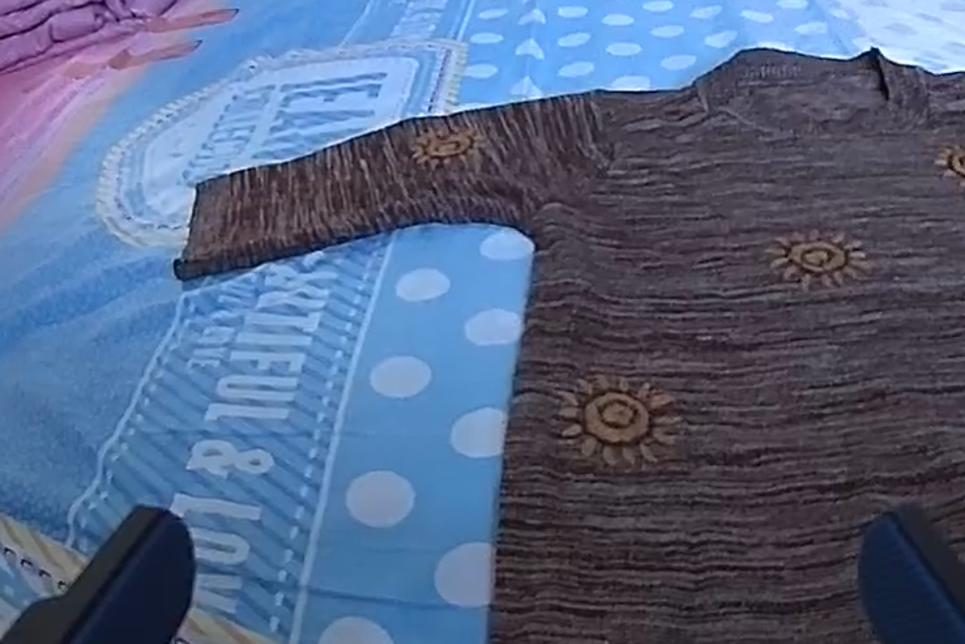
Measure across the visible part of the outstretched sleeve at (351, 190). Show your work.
Physical size ≈ 29.5 cm
Edges: (193, 216), (605, 150)
Size in pixels = √((605 - 193)² + (216 - 150)²) = 417 px
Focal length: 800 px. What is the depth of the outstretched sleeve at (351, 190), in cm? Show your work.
Depth = focal length · physical size / size in pixels = 800 · 29.5 / 417 = 56.6 cm
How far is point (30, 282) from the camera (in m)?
0.497
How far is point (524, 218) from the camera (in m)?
0.482
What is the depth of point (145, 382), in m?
0.404
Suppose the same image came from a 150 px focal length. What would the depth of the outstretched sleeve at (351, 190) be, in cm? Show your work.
Depth = focal length · physical size / size in pixels = 150 · 29.5 / 417 = 10.6 cm
